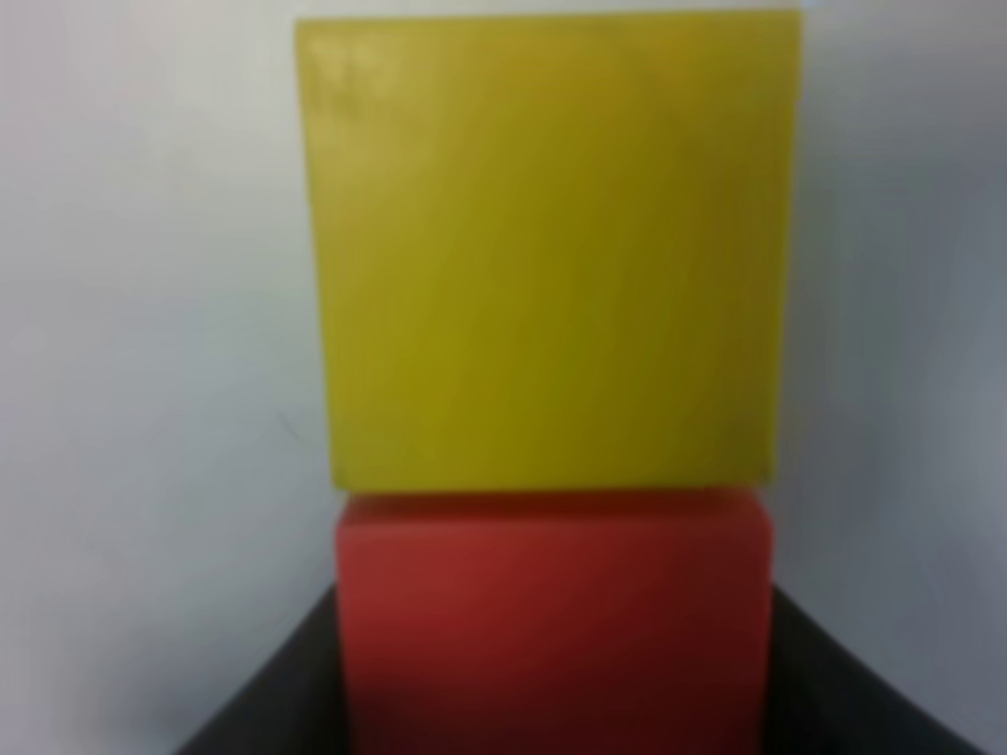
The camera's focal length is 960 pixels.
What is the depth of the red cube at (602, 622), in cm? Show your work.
Real size ≈ 4.3 cm
Edges: (340, 622), (767, 622)
Apparent size = 767 - 340 = 427 px
Distance = focal length * real size / apparent size = 960 * 4.3 / 427 = 9.7 cm
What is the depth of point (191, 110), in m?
0.110
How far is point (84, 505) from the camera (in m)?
0.118
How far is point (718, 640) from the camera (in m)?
0.097
